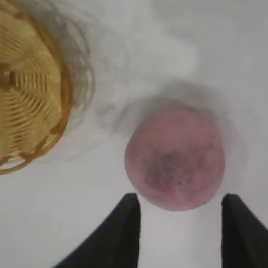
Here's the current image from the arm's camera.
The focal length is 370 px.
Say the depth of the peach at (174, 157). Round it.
0.21 meters.
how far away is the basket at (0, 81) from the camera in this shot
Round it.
0.24 meters.
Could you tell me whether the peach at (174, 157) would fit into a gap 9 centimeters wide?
Yes.
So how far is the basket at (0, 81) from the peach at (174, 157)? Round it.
0.12 meters.
